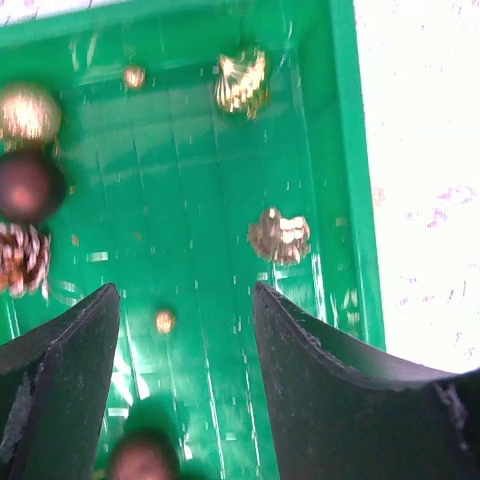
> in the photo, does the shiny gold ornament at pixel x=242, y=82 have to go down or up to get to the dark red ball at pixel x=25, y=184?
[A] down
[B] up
A
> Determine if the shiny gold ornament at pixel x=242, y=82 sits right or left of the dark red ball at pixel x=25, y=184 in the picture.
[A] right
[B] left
A
